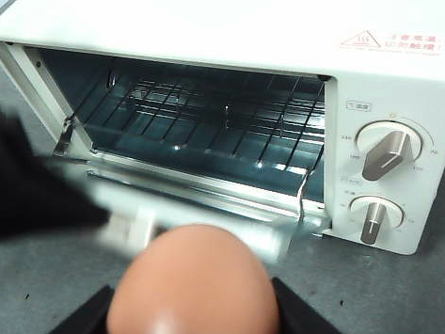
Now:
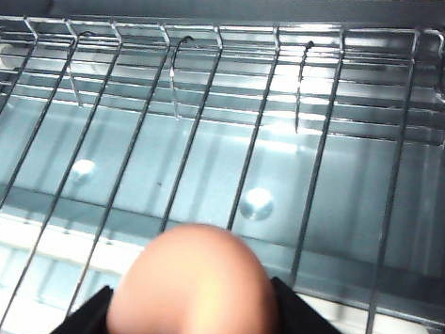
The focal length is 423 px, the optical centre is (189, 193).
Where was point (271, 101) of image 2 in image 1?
[279, 132]
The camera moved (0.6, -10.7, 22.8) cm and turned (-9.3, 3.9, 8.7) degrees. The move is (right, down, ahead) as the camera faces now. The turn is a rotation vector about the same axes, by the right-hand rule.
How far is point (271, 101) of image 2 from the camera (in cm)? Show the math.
Same point in image 1: (279, 132)
Lens distortion: small
With the camera's turn undone = (279, 132) rotated by (9.3, -3.9, -8.7) degrees = (237, 50)
Disparity in y = 50 - 101 = -51 px
Pixels from centre = 50 - 193 = -143 px
Depth = (focal length · move down - pixels from centre · move ahead) / disparity = (423 · (-10.7) - (-143) · 22.8) / (-51) = (-4526.1 - (-3260.4)) / (-51) = -1265.7 / (-51) = 24.8 cm
